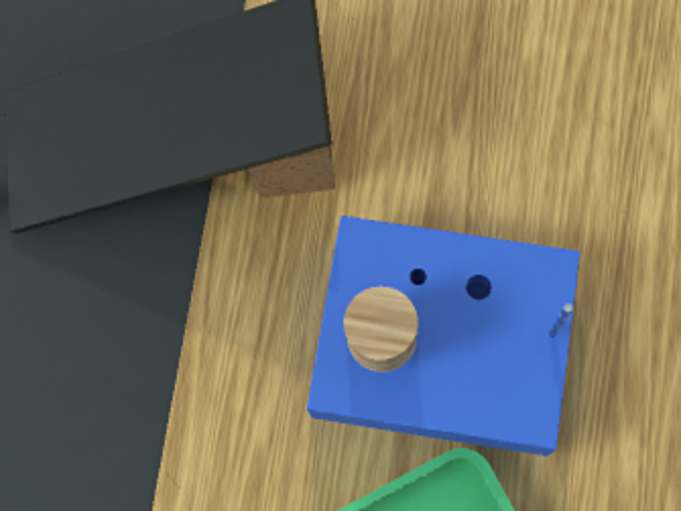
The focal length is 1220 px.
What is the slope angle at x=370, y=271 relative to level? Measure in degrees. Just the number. 0
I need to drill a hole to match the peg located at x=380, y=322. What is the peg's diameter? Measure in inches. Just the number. 1.5
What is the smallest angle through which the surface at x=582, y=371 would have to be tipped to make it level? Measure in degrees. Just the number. 0
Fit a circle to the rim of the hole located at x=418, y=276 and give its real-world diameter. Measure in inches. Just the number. 0.4
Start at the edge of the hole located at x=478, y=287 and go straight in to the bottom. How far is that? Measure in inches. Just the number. 0.7
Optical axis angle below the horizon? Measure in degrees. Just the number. 75
